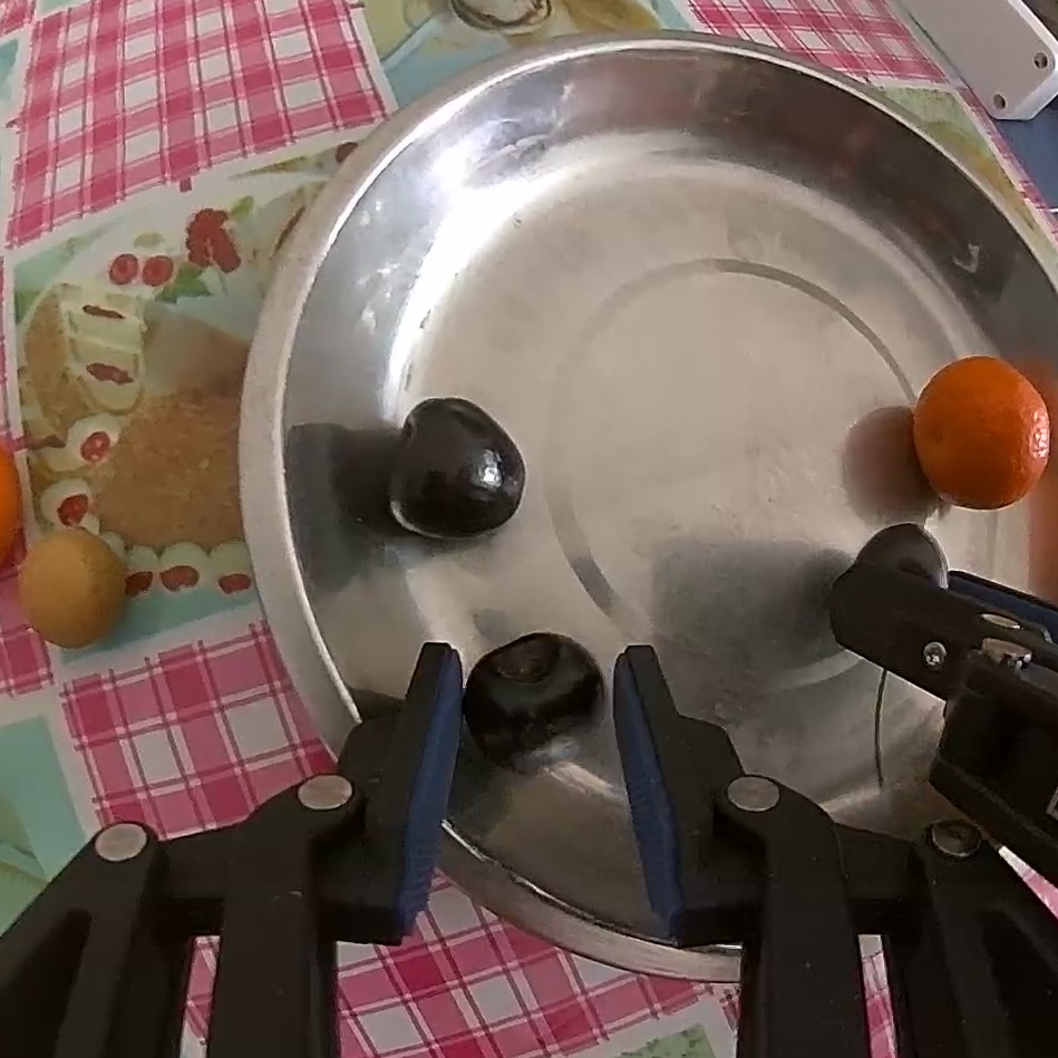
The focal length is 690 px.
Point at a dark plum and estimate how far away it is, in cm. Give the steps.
Pixel: (459, 469)
Edge pixels: (444, 538), (473, 403)
Span in the image = √((473 − 444)² + (538 − 403)²) = 138 px
Physical span ≈ 2.8 cm
Depth = focal length × physical span ÷ span in the image = 690 × 2.8 ÷ 138 = 14.0 cm
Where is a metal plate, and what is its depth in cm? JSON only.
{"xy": [695, 263], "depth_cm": 17.6}
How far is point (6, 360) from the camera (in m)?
0.144
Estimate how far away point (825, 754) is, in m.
0.148
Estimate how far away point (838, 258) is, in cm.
18.3
